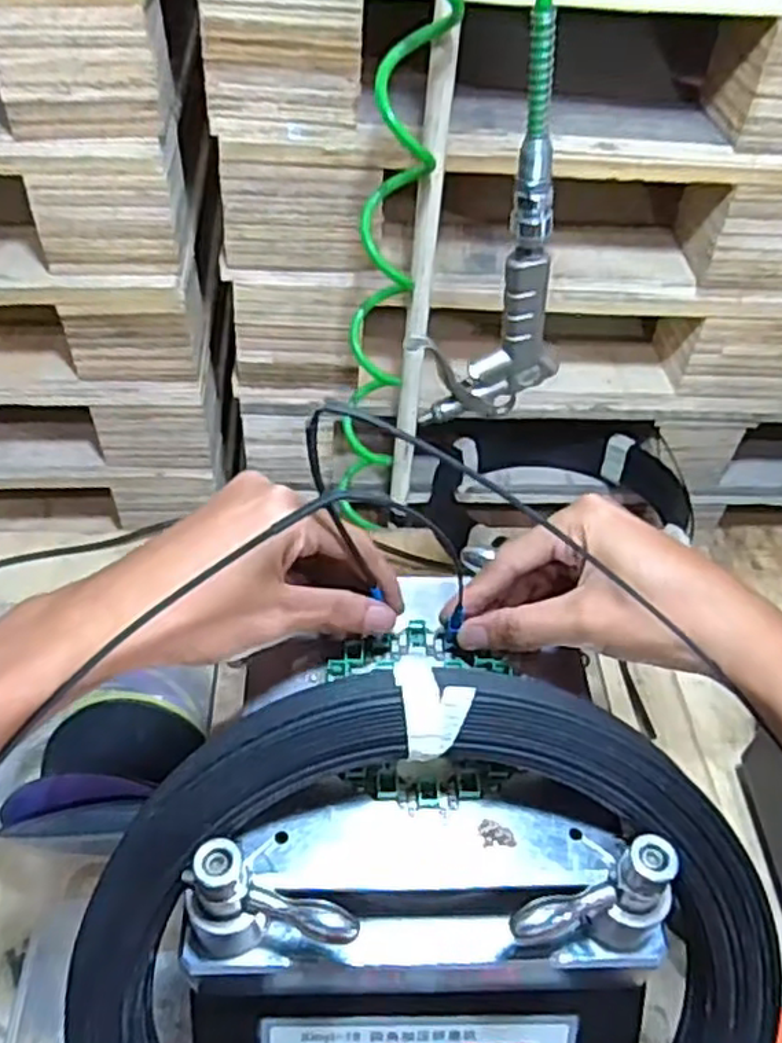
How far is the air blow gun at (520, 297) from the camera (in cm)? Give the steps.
Endpoints: (532, 136), (506, 413)
Physical size ≈ 16.7 cm
Size in pixels = √((532 - 506)² + (413 - 136)²) = 278 px
Focal length ≈ 830 px
Distance = focal length · physical size / size in pixels = 830 · 16.7 / 278 = 49.9 cm
